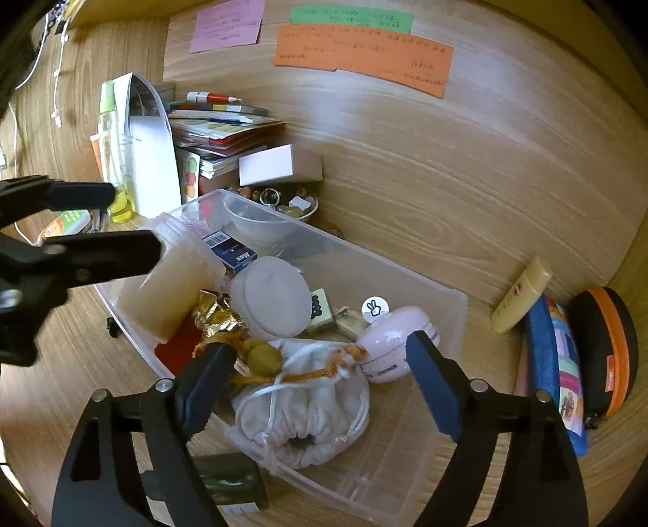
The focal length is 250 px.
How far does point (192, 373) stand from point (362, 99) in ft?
0.922

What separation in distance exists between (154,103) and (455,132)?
31.4cm

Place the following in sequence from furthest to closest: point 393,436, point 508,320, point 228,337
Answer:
point 508,320 → point 393,436 → point 228,337

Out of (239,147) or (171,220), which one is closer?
(171,220)

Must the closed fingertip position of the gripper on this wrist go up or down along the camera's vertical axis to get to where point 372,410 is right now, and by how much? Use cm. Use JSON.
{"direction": "down", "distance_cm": 7.2}

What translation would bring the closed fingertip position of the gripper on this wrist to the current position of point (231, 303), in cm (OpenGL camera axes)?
(-5.8, 1.5, -2.3)

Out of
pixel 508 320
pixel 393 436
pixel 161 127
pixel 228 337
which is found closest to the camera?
pixel 228 337

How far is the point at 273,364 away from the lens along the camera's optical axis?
0.128m

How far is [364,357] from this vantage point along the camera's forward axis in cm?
15.6

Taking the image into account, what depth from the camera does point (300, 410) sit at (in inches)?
4.56

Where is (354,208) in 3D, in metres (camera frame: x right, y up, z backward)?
(0.043, 0.074, -0.301)

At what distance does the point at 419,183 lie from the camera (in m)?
0.250

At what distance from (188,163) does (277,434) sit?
10.66 inches

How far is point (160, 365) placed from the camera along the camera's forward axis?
97 mm

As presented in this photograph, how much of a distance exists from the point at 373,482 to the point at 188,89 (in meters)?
0.544

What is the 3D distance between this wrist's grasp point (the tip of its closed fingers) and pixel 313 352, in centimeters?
1.7

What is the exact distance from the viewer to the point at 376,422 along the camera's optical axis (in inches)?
6.29

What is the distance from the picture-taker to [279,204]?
10.26 inches

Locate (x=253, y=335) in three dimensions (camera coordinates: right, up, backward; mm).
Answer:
(-43, -43, -156)

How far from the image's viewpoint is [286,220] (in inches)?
8.37

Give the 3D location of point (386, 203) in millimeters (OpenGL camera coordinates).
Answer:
(78, 77, -280)

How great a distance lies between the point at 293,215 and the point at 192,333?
0.521 feet

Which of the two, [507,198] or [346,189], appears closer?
[507,198]

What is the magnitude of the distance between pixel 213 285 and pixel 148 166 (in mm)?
231

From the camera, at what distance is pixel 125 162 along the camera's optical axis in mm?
257

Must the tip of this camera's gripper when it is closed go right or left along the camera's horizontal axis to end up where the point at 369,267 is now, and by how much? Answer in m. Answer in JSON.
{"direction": "right", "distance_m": 0.037}
